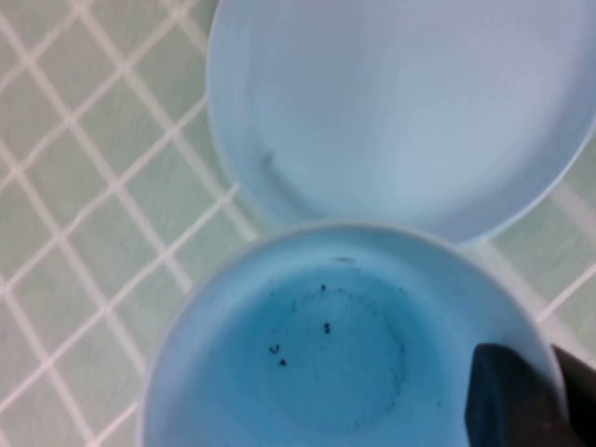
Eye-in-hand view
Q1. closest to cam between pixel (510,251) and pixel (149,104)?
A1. Pixel (510,251)

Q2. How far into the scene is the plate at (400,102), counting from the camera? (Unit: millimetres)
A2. Approximately 292 mm

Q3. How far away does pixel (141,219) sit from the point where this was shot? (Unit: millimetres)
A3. Approximately 311 mm

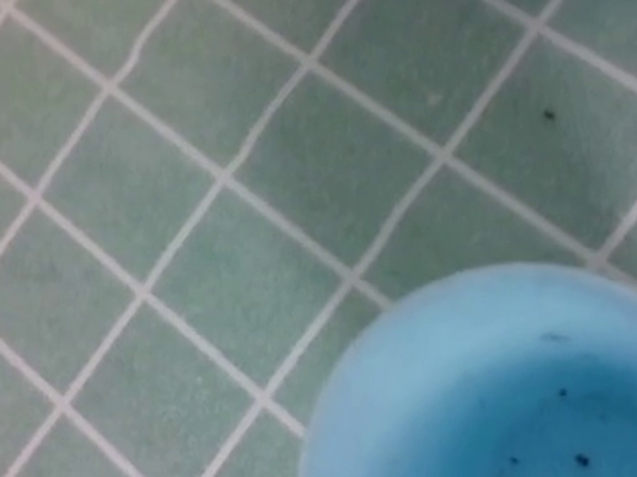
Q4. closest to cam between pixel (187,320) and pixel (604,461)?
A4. Pixel (604,461)

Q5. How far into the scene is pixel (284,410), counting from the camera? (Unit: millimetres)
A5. Approximately 292 mm

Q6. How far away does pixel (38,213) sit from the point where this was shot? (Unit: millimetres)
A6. Approximately 333 mm

